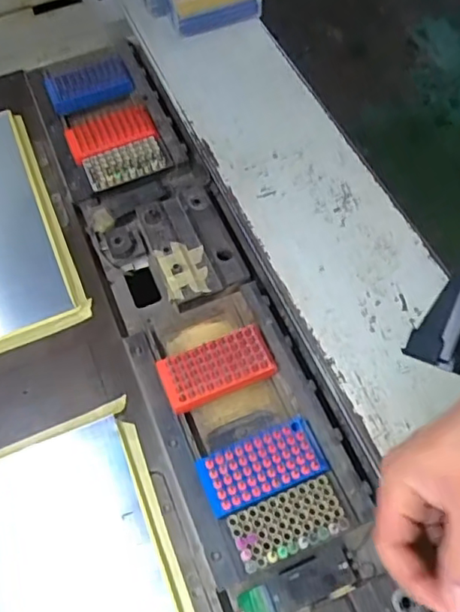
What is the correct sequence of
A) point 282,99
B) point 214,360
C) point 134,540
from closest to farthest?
point 134,540, point 214,360, point 282,99

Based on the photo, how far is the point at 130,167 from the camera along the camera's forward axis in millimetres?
730

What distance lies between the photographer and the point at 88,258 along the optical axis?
688 mm

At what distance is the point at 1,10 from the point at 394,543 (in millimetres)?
875

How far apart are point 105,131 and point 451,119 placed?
4.874ft

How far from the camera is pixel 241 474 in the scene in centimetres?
54.4

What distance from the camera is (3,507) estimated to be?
538 mm

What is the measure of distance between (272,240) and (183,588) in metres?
0.34

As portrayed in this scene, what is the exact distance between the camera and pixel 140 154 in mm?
737

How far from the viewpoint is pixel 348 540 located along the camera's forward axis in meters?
0.53

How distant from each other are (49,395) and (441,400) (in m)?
0.39

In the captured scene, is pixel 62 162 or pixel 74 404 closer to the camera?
pixel 74 404

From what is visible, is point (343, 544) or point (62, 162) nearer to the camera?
point (343, 544)

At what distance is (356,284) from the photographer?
1.949 ft

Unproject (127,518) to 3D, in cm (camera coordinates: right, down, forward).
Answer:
(-9.5, 19.7, 53.5)

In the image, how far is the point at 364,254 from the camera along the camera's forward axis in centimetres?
61.0

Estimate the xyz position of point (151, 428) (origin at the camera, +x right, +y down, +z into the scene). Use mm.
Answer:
(-80, 124, 583)

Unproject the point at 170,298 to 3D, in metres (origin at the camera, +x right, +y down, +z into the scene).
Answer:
(-0.068, -0.009, 0.665)

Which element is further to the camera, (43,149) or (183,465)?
(43,149)

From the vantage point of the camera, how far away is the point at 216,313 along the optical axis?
0.67 m

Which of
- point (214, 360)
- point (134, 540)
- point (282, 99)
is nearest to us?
point (134, 540)

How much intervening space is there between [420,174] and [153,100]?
1132 millimetres

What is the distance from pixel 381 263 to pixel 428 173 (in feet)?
4.04
